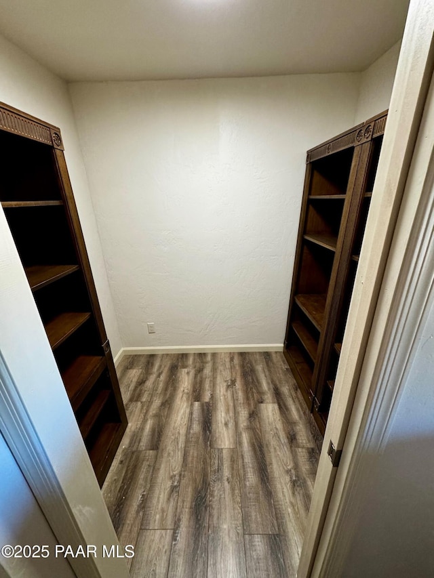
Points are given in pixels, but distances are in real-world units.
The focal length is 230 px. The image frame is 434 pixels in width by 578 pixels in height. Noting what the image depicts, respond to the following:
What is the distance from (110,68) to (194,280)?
1.63 meters

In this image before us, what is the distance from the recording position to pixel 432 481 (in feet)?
1.96

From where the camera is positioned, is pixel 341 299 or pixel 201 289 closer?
pixel 341 299

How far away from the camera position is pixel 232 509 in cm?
123

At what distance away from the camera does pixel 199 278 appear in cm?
223

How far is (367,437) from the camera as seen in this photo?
0.53 meters

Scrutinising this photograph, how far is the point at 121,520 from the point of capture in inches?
47.3

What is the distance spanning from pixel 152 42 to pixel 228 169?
0.86 meters

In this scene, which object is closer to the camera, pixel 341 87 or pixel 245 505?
pixel 245 505

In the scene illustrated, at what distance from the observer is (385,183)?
433mm

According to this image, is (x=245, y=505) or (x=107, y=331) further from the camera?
(x=107, y=331)

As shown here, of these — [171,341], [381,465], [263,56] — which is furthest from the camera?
[171,341]

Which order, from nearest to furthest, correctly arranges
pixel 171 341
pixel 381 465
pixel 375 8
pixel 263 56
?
pixel 381 465 → pixel 375 8 → pixel 263 56 → pixel 171 341

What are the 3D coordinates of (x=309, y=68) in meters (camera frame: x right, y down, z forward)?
(0.64, -1.54, 1.58)

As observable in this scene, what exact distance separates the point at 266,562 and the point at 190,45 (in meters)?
2.71

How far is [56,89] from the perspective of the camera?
1589 mm

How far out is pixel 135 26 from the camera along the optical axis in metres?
1.16

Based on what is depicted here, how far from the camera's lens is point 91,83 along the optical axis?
1.69 meters

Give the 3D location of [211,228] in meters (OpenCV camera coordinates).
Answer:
(-0.05, -0.55, 2.07)

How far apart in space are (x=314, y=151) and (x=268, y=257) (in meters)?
0.90

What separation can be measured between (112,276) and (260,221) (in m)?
1.50

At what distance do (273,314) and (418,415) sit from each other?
1863mm

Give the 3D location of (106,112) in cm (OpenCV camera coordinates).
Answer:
(-85, -136, 176)
